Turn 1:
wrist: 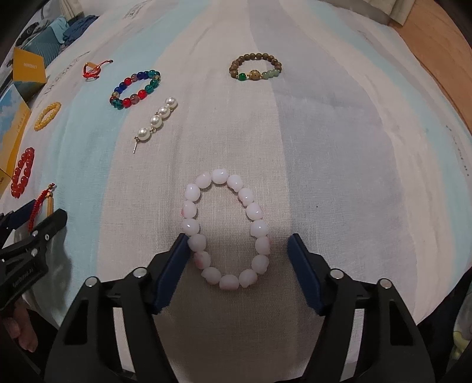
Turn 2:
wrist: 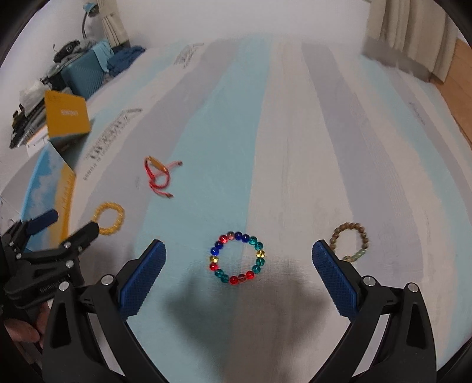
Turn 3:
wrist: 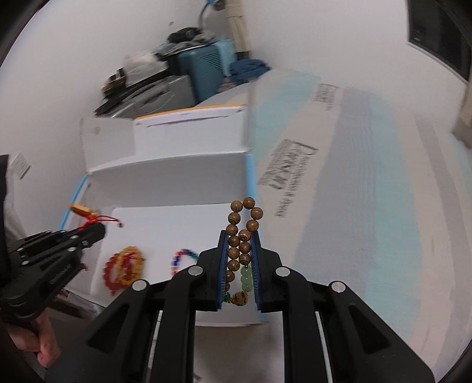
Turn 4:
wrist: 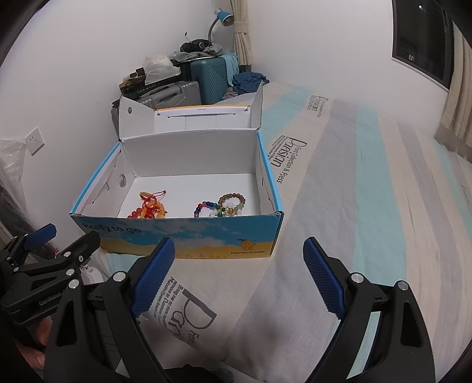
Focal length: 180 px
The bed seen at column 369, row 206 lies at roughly 36.9 cm from the camera.
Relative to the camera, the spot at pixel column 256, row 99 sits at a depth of 42.0 cm.
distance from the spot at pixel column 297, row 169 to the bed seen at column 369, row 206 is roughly 21.9 cm
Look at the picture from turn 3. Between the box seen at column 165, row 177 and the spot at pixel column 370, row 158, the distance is 54.6 cm.
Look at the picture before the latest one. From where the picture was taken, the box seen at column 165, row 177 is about 30.5 cm away.
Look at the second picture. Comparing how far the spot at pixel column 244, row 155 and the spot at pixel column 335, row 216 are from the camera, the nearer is the spot at pixel column 335, row 216.
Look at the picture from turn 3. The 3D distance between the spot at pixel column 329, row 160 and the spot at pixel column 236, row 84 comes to 73.7 cm.
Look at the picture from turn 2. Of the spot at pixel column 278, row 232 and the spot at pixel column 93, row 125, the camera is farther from the spot at pixel column 93, row 125.
